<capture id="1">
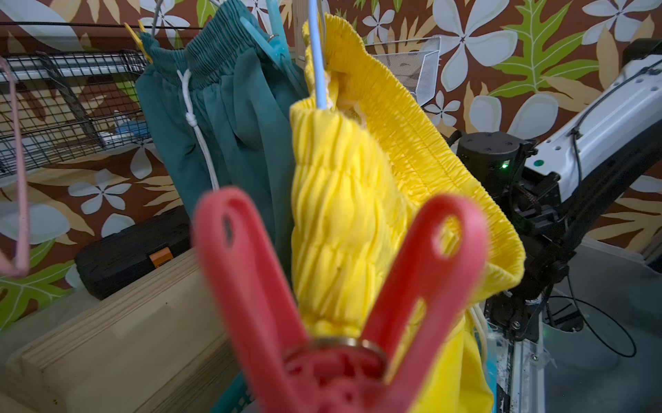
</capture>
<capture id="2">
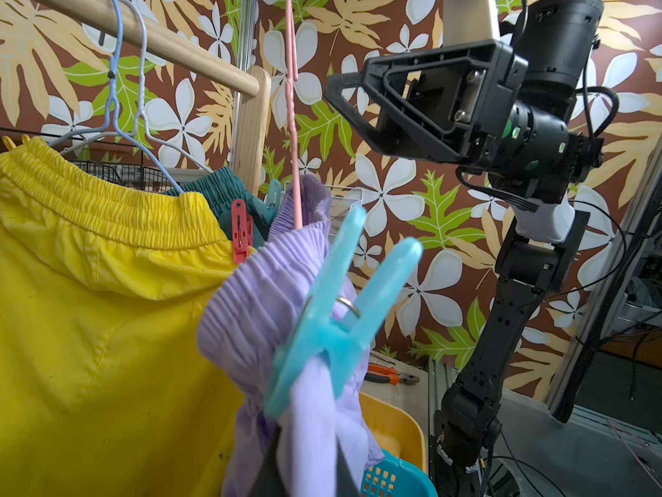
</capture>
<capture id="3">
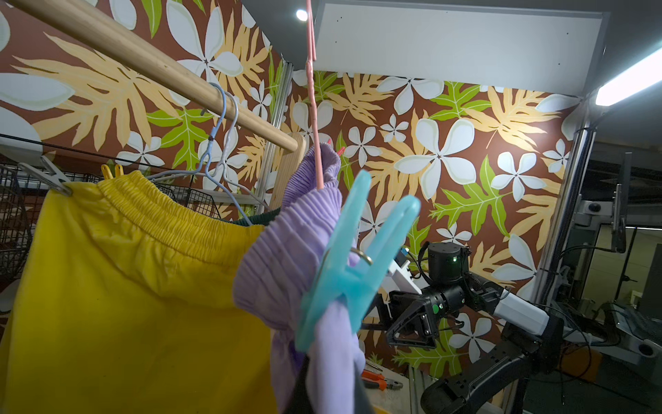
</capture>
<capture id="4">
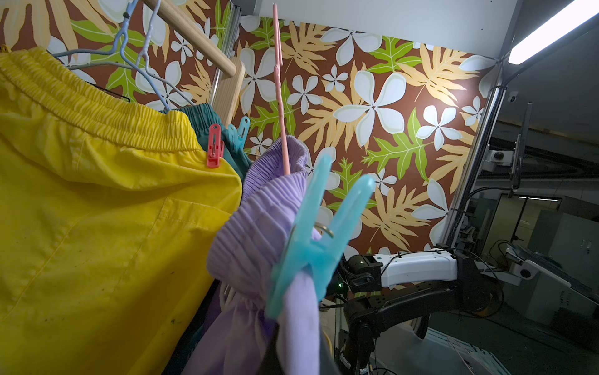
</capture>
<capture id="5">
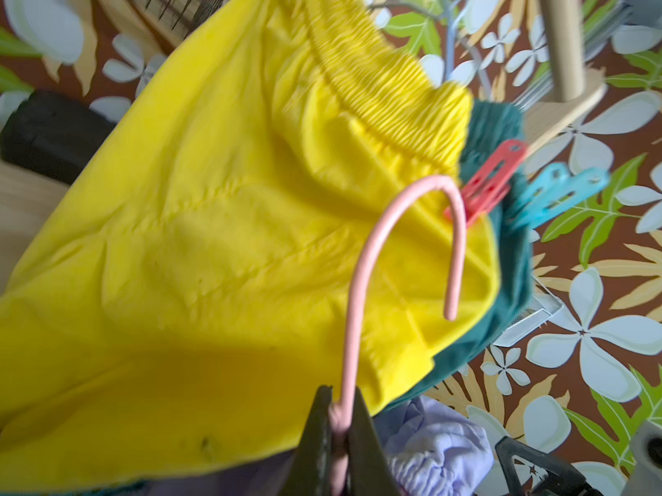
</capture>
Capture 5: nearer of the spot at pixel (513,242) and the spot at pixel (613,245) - the spot at pixel (513,242)
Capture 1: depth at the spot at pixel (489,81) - 23.4 inches
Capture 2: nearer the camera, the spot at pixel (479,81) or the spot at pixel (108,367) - the spot at pixel (479,81)
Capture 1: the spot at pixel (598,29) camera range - 18.1 inches
